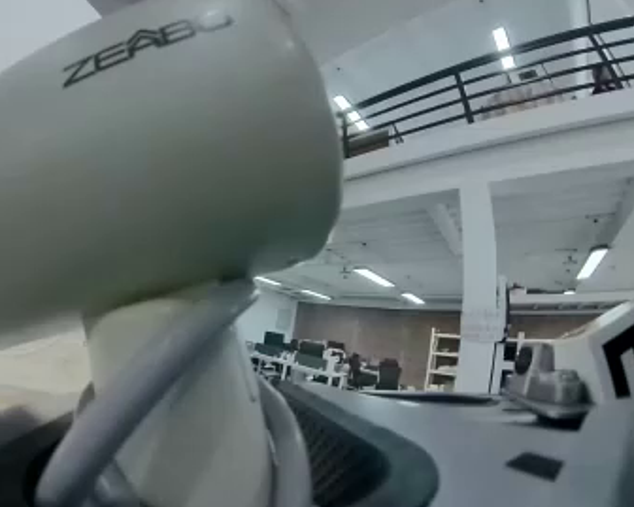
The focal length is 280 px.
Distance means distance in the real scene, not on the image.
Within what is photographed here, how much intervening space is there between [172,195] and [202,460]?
67mm

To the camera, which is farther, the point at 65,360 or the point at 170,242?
the point at 65,360

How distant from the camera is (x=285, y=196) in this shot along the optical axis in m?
0.07

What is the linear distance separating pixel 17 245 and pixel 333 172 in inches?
3.05

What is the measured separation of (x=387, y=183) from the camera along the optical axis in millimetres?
2609

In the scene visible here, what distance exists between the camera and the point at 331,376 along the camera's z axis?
547.0 centimetres

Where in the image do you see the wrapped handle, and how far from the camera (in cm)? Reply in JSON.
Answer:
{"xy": [202, 474], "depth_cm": 5.8}

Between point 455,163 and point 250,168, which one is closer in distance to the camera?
point 250,168

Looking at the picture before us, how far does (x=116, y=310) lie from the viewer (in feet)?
0.20

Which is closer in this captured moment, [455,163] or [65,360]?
[65,360]

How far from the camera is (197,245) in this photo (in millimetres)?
61

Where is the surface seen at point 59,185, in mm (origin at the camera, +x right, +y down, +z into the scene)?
(-51, -15, 41)

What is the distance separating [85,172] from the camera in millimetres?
43

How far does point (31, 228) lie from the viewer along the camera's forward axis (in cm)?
4.0

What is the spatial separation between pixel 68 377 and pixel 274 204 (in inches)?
41.58

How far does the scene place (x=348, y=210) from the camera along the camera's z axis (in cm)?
290.8

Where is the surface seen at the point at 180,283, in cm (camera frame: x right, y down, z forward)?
(-3.4, 0.8, 6.6)
